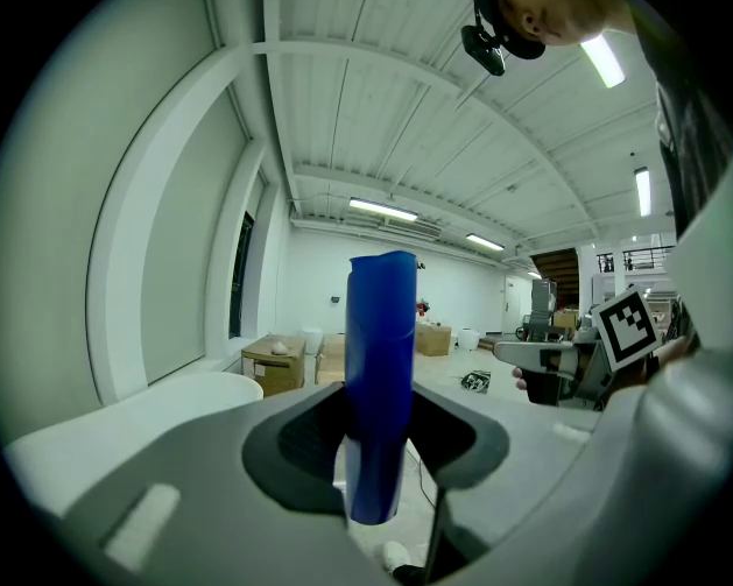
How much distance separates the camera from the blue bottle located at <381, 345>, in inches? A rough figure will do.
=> Approximately 3 inches.
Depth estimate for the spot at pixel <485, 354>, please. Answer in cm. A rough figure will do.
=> Looks like 353 centimeters.
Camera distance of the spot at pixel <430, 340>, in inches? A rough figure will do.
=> It's about 130 inches away.
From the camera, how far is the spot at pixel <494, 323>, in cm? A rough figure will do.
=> 463 centimeters.
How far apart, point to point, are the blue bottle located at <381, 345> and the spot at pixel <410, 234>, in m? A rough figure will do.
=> My estimate is 3.80 meters.
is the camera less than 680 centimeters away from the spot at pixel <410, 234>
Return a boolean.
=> True
